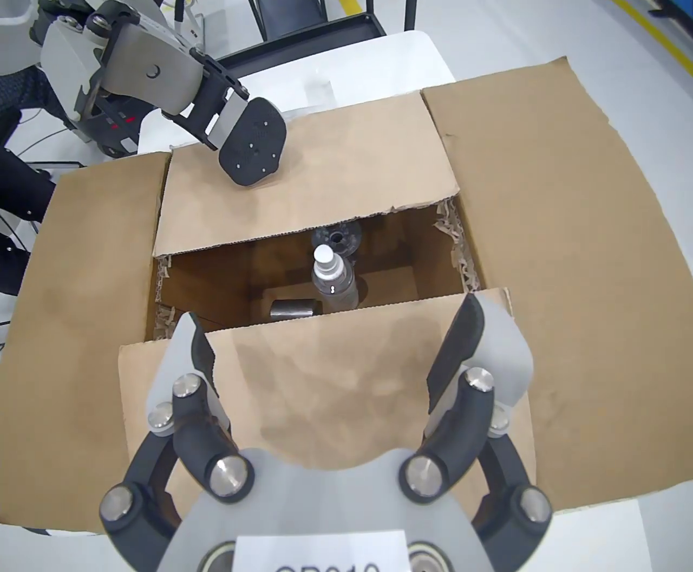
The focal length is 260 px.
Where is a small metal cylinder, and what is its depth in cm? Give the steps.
Position in the image: (292, 309)
Endpoints: (270, 311), (322, 305)
Size in pixels = √((322 − 270)² + (311 − 305)²) = 52 px
Actual size ≈ 6.2 cm
Distance = focal length × actual size ÷ size in pixels = 260 × 6.2 ÷ 52 = 31.0 cm
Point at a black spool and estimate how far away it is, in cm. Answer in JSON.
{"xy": [337, 236], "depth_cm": 29.5}
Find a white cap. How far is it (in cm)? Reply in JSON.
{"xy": [333, 275], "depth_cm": 23.2}
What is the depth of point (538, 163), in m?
0.167
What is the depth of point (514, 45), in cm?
116.7
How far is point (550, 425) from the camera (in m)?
0.126
